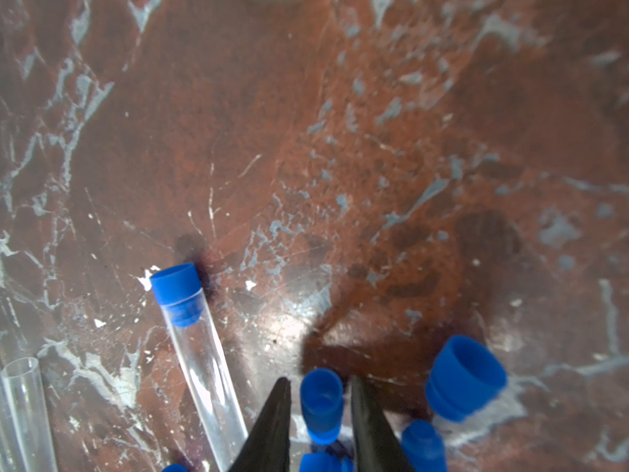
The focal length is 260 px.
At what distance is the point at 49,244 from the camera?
0.447ft

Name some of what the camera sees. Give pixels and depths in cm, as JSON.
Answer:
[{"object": "capped test tube", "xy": [203, 367], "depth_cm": 11.2}, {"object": "red-brown marble desk", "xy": [358, 143], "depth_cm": 7.5}]

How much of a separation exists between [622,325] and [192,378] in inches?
5.51

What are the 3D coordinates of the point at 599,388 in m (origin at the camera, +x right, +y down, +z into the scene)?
(0.077, 0.038, 0.070)

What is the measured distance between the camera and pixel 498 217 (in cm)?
6.8

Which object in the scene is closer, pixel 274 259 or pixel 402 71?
pixel 402 71

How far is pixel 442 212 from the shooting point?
7.2cm

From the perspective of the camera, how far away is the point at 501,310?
0.073m

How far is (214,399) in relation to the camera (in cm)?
11.7

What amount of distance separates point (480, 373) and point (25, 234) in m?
0.210

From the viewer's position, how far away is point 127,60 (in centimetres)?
9.3

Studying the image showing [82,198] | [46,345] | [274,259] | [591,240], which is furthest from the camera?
[46,345]

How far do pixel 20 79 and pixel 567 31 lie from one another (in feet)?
0.612

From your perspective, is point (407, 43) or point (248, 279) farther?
point (248, 279)

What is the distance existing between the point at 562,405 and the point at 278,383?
84 mm

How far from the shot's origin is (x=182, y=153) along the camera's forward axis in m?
0.096

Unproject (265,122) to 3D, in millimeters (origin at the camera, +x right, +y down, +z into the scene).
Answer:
(-15, -33, 82)

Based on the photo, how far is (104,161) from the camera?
0.109 m
